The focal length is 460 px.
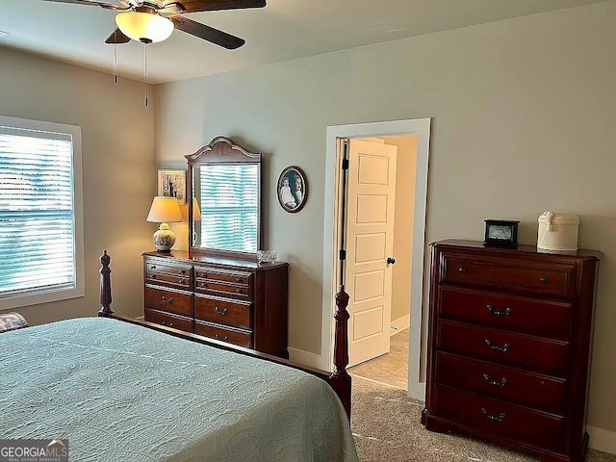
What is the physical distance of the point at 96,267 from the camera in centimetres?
455

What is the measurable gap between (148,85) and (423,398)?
4.10 meters

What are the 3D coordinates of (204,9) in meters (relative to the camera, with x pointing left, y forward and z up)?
(0.48, 2.15, 1.04)

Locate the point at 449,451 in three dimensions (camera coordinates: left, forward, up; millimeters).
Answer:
(-848, 2762, -1328)

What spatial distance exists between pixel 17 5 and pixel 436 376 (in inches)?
137

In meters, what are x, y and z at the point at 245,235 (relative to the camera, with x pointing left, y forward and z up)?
(0.59, 4.35, -0.04)

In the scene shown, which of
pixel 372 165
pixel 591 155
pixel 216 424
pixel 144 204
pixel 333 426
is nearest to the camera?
pixel 216 424

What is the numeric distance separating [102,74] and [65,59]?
0.46 metres

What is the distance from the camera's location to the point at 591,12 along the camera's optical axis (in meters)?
2.70

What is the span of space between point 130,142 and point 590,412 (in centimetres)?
458

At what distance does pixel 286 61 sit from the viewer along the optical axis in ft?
13.0

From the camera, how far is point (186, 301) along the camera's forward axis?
4262mm

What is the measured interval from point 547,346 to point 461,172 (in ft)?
4.09

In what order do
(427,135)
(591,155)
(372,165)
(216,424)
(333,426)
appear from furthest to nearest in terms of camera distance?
(372,165) → (427,135) → (591,155) → (333,426) → (216,424)

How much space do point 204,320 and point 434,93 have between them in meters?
2.70

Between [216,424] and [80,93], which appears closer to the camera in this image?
[216,424]

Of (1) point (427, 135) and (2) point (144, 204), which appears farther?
(2) point (144, 204)

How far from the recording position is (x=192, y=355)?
7.11 feet

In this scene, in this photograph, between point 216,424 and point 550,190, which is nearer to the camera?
point 216,424

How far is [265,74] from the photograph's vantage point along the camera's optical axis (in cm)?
413

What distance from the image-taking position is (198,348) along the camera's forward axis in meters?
2.28

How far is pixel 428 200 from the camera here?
3.33m

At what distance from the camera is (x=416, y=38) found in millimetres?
3309
